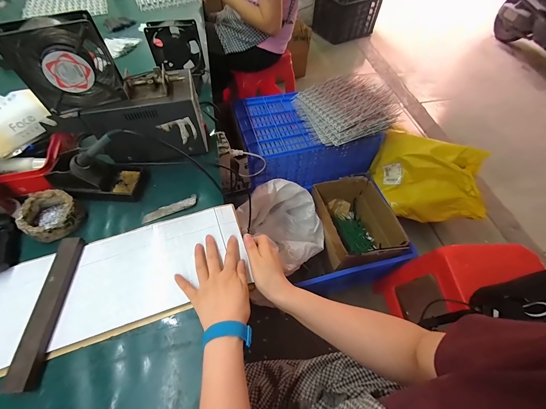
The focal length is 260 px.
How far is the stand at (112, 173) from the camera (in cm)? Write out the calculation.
Edges: (52, 169), (143, 194)
True span ≈ 17.6 cm
Apparent span = √((143 - 52)² + (194 - 169)²) = 94 px
Distance from the camera = focal length · true span / apparent span = 260 · 17.6 / 94 = 48.7 cm
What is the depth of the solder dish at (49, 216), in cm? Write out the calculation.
Edges: (68, 194), (28, 235)
True span ≈ 10.1 cm
Apparent span = √((68 - 28)² + (235 - 194)²) = 57 px
Distance from the camera = focal length · true span / apparent span = 260 · 10.1 / 57 = 46.1 cm
